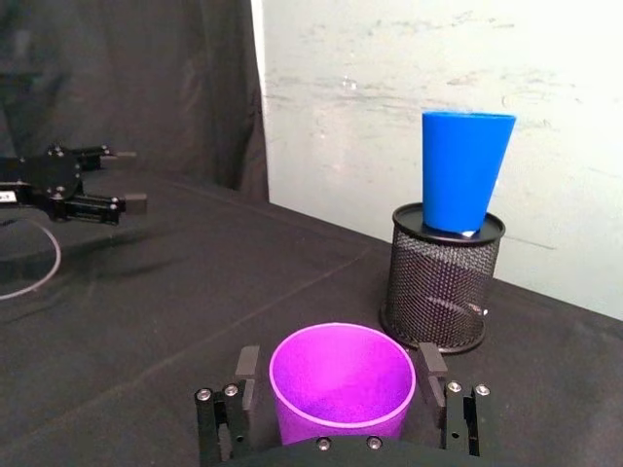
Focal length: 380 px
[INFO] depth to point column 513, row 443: 22.5 centimetres
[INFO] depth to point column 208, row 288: 38.4 centimetres
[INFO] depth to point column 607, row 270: 56.8 centimetres
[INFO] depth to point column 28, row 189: 31.7 centimetres
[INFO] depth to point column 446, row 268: 27.3 centimetres
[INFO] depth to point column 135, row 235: 51.1 centimetres
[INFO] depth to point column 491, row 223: 29.7 centimetres
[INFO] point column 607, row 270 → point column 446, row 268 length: 45.8 centimetres
